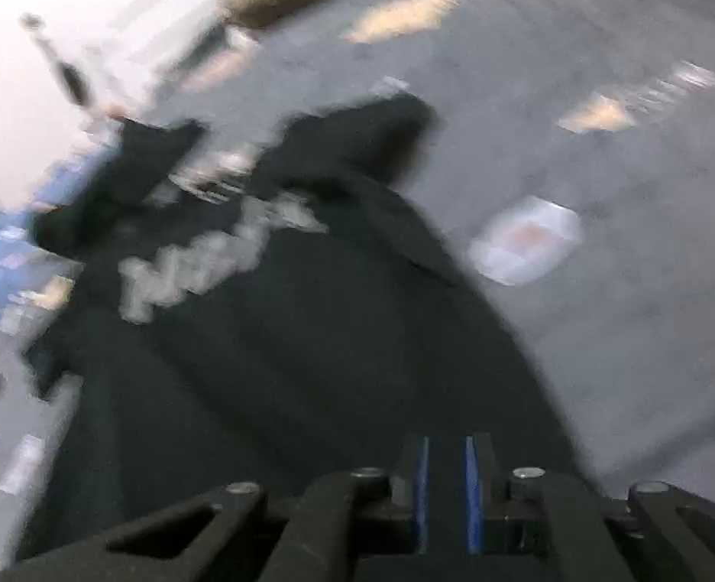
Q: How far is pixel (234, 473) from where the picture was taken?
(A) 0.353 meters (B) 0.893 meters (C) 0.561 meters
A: A
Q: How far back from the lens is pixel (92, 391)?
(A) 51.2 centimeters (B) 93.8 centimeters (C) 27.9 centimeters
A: A
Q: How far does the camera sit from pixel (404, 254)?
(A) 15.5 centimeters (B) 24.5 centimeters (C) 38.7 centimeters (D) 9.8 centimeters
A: C
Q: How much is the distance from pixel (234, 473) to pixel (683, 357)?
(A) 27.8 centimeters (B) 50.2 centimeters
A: A
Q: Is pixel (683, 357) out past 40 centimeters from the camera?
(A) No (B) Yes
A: A
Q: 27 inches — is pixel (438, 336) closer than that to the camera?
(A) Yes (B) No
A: A
